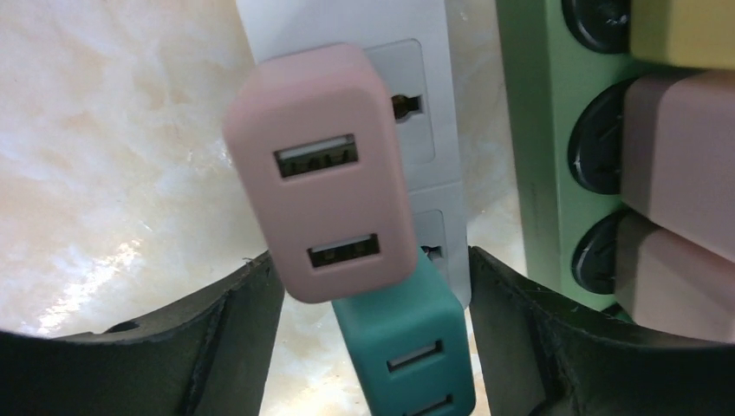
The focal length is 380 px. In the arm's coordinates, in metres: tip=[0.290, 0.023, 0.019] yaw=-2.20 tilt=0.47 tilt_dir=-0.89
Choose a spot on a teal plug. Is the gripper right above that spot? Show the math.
Teal plug: at (401, 321)
Going straight down, the gripper lands at: (373, 256)
Error right in the picture ≈ -0.003 m
Error up in the picture ≈ 0.026 m (measured parallel to the ground, though from here the point appears below the landing spot)
Picture right, in the arm's axes = (cos(yaw), sin(yaw)) = (cos(-2.20), sin(-2.20)) = (-0.589, -0.808)
Picture up, in the arm's axes = (-sin(yaw), cos(yaw)) = (0.808, -0.589)
Move = error right × picture right + error up × picture up = -0.003 × (-0.589, -0.808) + 0.026 × (0.808, -0.589) = (0.023, -0.013) m
Target = tip + move = (0.290, 0.023) + (0.023, -0.013) = (0.313, 0.010) m
Length of the move = √(0.023² + (-0.013)²) = 0.026 m
Lined up (within 0.02 m)? 0.026 ≥ 0.02, so no
